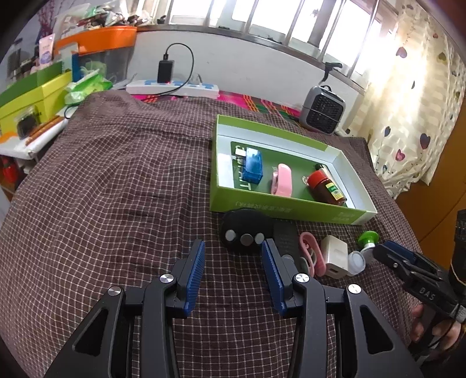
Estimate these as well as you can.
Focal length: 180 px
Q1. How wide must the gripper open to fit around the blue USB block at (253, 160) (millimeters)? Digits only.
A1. 22

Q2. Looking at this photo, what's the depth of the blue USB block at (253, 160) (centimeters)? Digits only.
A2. 22

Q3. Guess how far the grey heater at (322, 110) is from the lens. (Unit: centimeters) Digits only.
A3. 40

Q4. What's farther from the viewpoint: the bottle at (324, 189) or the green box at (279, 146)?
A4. green box

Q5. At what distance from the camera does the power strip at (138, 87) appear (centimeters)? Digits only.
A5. 35

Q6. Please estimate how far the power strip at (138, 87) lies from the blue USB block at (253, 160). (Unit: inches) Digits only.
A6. 15

